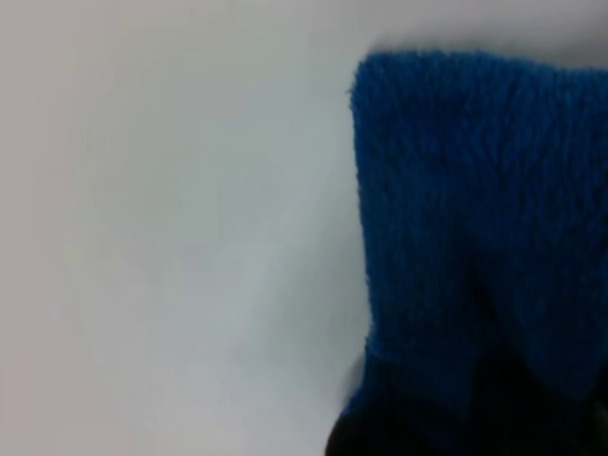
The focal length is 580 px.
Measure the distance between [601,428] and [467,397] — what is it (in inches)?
1.23

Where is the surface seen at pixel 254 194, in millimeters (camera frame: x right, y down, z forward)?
(-11, -8, 134)

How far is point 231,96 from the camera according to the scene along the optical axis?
12.9 cm

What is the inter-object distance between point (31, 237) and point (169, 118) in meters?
0.048

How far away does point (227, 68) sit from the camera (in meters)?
0.128

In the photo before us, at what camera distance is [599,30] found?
114mm

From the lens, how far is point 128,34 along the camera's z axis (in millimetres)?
129

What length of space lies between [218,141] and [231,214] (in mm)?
17

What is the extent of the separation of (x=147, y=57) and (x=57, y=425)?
10.0 cm

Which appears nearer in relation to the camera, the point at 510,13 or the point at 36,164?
the point at 510,13

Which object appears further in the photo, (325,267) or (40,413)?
(40,413)

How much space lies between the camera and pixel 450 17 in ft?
0.391

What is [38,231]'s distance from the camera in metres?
0.144

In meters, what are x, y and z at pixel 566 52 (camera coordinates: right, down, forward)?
(0.052, -0.035, 0.116)

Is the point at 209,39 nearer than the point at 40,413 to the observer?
Yes

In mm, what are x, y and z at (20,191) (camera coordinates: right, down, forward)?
(-69, -9, 142)

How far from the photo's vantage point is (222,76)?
0.128 metres

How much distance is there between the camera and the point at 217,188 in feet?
0.442

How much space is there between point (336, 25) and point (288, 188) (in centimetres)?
3.6

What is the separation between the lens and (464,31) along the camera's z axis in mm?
119

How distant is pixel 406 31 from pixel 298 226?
0.048m
